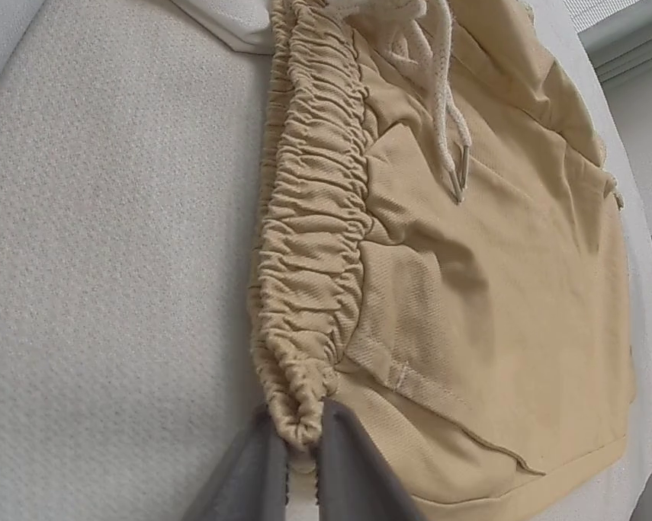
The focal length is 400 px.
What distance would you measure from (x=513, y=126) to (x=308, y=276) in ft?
0.636

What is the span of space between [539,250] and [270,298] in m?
0.190

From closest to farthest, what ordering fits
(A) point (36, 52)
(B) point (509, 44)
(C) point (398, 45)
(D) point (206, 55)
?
(A) point (36, 52) → (D) point (206, 55) → (C) point (398, 45) → (B) point (509, 44)

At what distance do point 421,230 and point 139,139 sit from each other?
3.31 inches

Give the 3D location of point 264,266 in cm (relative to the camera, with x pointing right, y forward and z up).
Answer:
(-1.5, 9.3, -0.1)

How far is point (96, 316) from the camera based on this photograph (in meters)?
0.075

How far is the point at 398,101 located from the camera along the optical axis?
0.127 metres

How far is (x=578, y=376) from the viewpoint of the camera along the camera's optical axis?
236 mm

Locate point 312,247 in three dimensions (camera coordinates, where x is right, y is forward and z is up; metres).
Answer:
(-0.003, 0.097, 0.003)

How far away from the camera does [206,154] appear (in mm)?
101

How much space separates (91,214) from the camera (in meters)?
0.078

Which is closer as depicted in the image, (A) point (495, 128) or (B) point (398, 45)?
(B) point (398, 45)

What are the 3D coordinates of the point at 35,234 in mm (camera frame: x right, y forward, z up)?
(-60, 69, 4)

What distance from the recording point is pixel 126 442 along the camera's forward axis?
7.4cm

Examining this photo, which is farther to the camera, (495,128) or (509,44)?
(495,128)

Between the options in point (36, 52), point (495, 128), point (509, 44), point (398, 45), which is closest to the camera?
point (36, 52)

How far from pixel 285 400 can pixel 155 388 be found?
0.028m

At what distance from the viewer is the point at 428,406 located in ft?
0.383

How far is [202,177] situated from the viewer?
99 millimetres

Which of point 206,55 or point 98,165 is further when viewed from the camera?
point 206,55

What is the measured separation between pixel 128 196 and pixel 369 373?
77mm

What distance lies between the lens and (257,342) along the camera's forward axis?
0.092m

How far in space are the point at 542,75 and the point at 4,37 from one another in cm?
25.2
